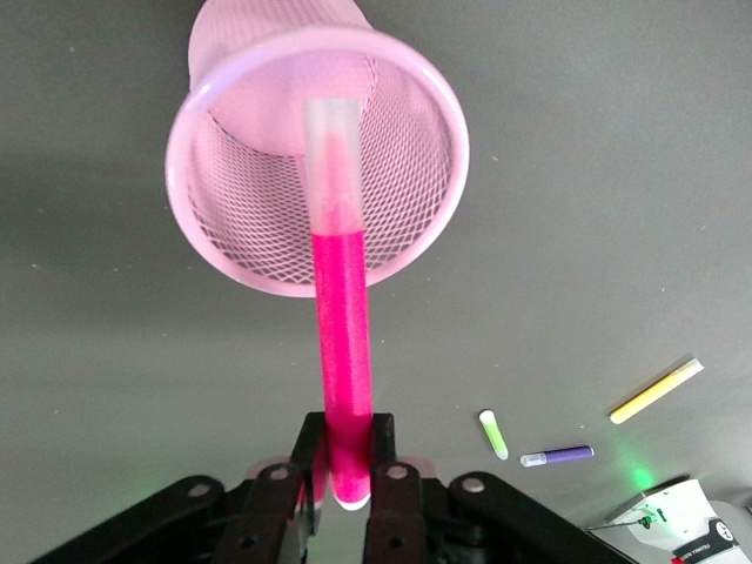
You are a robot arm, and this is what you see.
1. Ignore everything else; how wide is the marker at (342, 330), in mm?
15 millimeters
